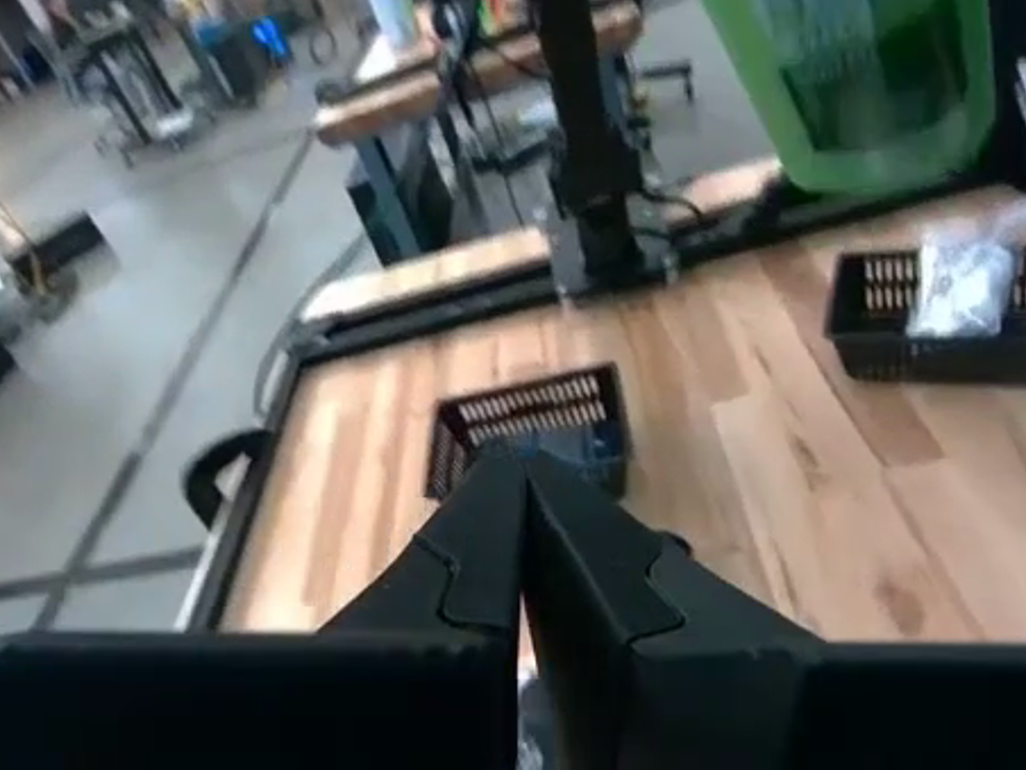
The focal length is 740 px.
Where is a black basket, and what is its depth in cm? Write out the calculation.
Pixel: (559, 416)
Edges: (431, 432), (624, 430)
Size in the image = √((624 − 431)² + (432 − 430)²) = 193 px
Physical size ≈ 15.5 cm
Distance from the camera = focal length × physical size / size in the image = 740 × 15.5 / 193 = 59.4 cm
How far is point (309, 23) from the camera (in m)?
5.804
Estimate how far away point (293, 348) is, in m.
0.863
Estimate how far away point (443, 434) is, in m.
0.610
